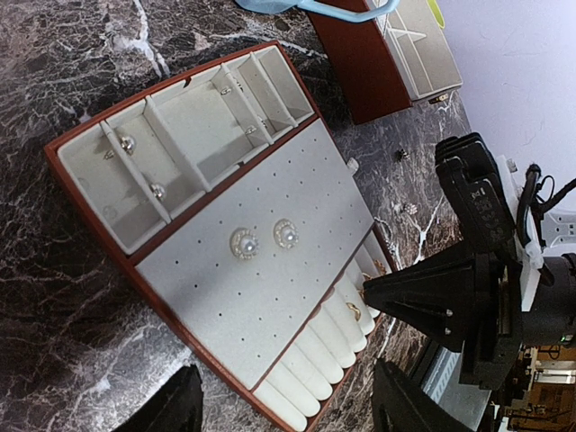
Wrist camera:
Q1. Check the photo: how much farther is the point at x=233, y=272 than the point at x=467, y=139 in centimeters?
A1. 3.1cm

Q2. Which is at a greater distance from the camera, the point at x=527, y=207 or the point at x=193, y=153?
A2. the point at x=193, y=153

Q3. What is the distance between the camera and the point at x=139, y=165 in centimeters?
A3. 12.6cm

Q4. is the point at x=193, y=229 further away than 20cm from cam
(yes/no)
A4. no

